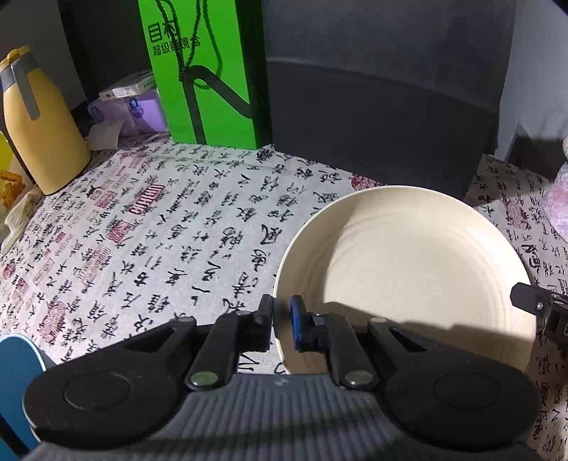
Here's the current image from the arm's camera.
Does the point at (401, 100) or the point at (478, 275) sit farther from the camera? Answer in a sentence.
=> The point at (401, 100) is the more distant one.
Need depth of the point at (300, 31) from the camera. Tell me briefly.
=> 21.8 centimetres, roughly.
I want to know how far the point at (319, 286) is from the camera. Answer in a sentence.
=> The camera is 19.2 centimetres from the point at (319, 286).
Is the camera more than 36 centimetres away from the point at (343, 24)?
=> Nope
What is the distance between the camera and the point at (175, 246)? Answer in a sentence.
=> Its depth is about 26.7 centimetres.
